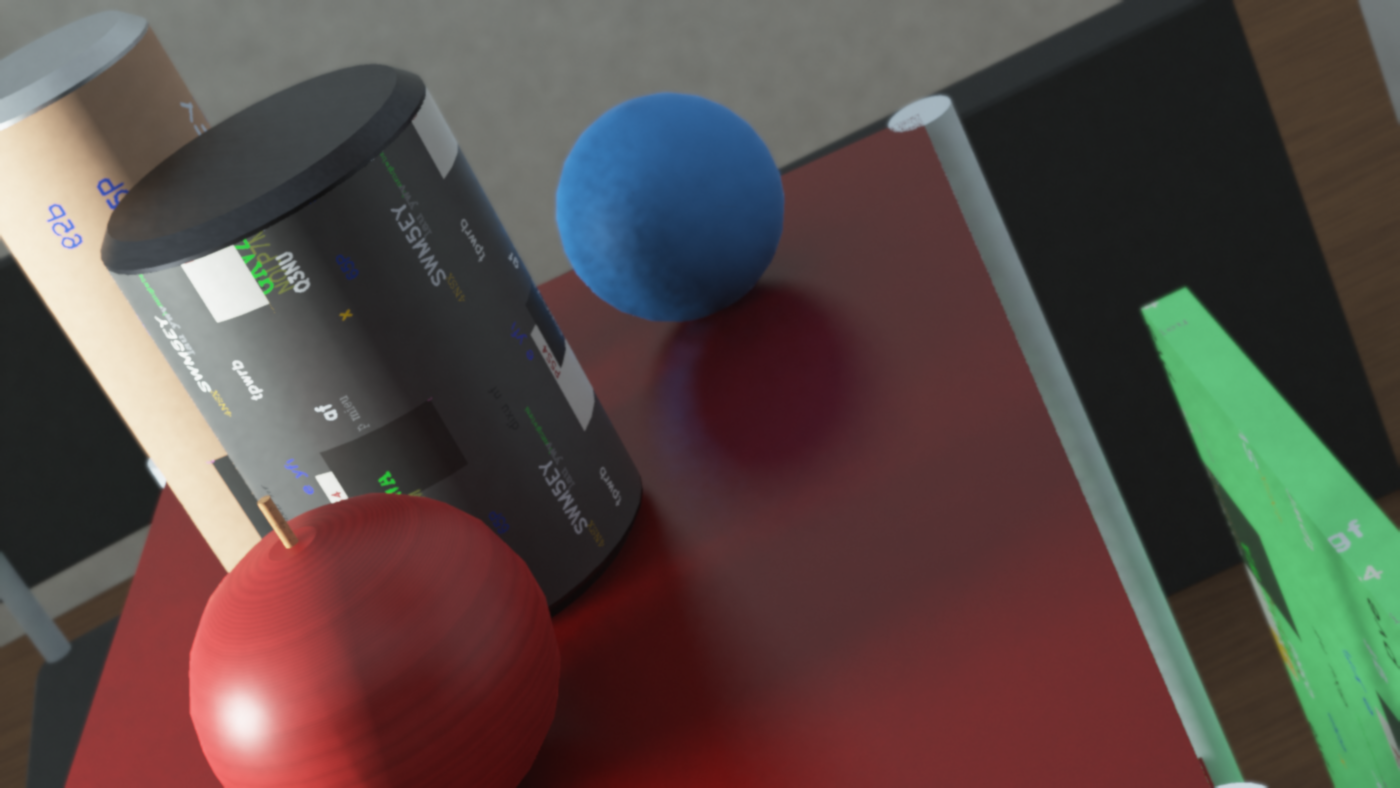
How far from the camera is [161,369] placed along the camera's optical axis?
49.3 centimetres

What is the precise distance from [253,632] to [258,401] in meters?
0.063

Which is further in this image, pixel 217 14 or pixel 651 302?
pixel 217 14

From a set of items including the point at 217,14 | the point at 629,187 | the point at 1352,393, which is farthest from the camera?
the point at 217,14

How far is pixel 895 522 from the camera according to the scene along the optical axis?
43.1 centimetres

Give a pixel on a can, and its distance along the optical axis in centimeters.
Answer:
(371, 323), 42.0 centimeters

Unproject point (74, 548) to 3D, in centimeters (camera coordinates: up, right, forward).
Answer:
(-15.7, -63.7, 222.0)

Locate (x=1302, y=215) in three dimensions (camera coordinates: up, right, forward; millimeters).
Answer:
(174, 589, 2128)

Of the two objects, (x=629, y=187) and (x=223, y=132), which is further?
(x=629, y=187)

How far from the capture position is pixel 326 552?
385 mm

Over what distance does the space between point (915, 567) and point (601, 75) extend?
9.919 feet

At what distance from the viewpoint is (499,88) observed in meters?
3.356

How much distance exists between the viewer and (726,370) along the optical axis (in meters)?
0.519

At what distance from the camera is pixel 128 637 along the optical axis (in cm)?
54.1

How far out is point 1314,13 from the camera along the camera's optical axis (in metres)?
3.336

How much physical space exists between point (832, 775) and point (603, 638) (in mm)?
83

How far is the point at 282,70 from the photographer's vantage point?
3.269 metres

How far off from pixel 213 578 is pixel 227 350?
0.141 metres
